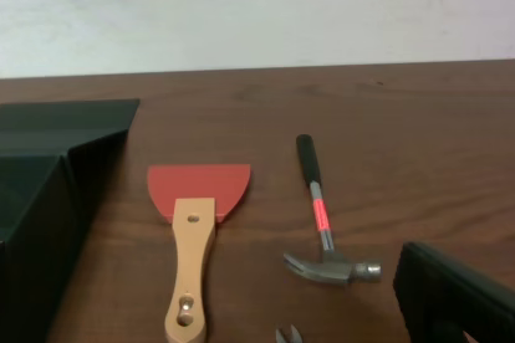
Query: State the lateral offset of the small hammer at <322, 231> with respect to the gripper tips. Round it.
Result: 9 cm right, roughly.
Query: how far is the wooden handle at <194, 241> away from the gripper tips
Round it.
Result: The fingertips are 21 cm from the wooden handle at <194, 241>.
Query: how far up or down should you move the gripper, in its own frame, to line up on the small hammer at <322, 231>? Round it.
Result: The up/down offset of the small hammer at <322, 231> from the tool axis, in the gripper's frame, is 13 cm down.
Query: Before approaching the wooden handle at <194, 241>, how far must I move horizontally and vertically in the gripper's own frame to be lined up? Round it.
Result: The in-plane displacement from the gripper axis to the wooden handle at <194, 241> amounts to 1 cm left and 13 cm down.
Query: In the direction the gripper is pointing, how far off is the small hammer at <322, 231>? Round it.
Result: About 18 cm.
